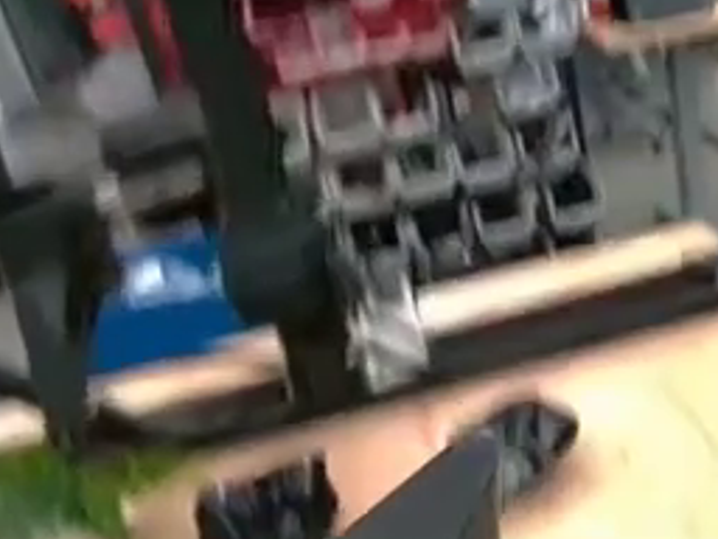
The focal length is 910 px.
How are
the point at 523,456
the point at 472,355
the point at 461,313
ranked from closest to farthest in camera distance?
1. the point at 523,456
2. the point at 472,355
3. the point at 461,313

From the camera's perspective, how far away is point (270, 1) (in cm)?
232.9

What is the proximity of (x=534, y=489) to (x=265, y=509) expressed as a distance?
17.0cm

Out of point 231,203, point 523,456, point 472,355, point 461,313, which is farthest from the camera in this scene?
point 461,313

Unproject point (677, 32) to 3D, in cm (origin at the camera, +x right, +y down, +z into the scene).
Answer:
(80.8, -60.5, 222.3)

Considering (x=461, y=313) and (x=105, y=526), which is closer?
(x=105, y=526)

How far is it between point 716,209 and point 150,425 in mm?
2788

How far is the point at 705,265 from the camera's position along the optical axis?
76.6 cm

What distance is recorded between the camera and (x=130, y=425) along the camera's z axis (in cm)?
70.1

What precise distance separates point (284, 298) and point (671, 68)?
2.264 metres

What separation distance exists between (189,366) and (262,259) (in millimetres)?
227

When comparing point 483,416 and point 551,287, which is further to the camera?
point 551,287

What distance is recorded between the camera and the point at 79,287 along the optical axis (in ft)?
1.009

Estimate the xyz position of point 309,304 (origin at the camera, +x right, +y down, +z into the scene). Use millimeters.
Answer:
(-32, 26, 683)

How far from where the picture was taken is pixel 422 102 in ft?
7.820

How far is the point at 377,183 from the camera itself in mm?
2422

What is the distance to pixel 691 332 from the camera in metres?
0.696

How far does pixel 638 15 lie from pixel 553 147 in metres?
0.397

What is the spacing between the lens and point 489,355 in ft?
2.377

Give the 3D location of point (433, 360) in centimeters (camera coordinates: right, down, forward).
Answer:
(6.3, 7.5, 73.9)

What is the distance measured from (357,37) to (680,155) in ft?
3.699

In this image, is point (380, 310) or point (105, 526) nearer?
point (105, 526)

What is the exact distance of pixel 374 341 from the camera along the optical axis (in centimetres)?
75.1
